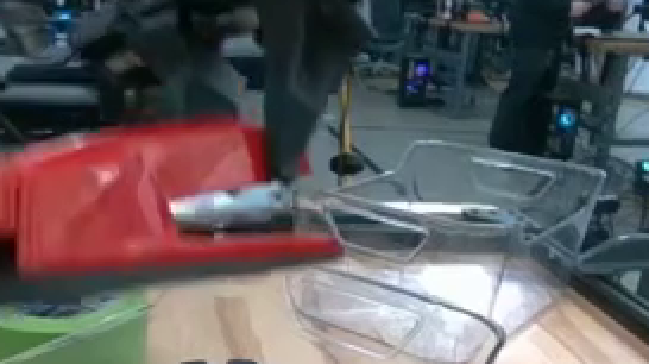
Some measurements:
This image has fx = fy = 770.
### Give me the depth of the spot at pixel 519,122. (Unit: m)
4.83m

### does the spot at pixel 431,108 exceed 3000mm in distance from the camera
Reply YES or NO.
YES

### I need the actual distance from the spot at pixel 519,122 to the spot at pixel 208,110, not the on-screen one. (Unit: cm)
463cm

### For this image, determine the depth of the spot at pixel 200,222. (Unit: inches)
10in

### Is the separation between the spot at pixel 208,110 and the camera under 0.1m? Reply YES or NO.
NO

